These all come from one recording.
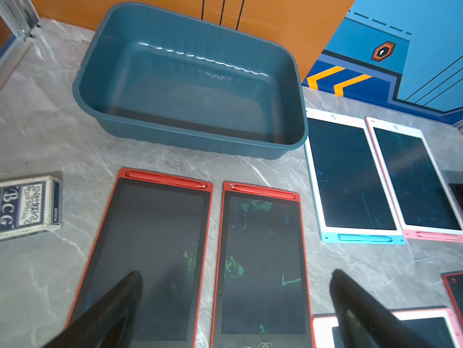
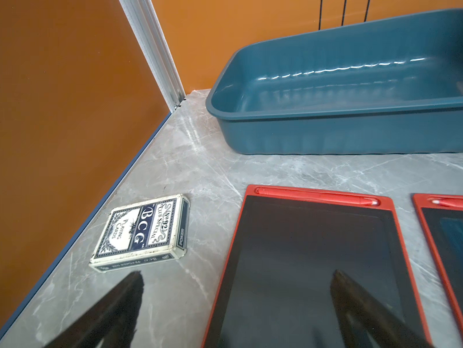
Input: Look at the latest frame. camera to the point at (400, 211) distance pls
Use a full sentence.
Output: From the lens, the point at (400, 211) is about 17.6 centimetres away.
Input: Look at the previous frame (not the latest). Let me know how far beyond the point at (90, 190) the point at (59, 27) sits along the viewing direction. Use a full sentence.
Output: Measured from the camera, the point at (59, 27) sits behind the point at (90, 190) by 9.5 centimetres.
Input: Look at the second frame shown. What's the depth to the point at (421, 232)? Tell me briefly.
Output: The point at (421, 232) sits 16.1 centimetres from the camera.
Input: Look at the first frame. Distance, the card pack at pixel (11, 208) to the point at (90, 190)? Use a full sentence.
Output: The estimated distance from the point at (90, 190) to the card pack at pixel (11, 208) is 7.7 centimetres.
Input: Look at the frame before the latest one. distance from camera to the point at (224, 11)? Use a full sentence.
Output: From the lens, the point at (224, 11) is about 38.1 centimetres away.
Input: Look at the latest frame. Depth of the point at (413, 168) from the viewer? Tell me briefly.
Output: The depth of the point at (413, 168) is 20.0 centimetres.
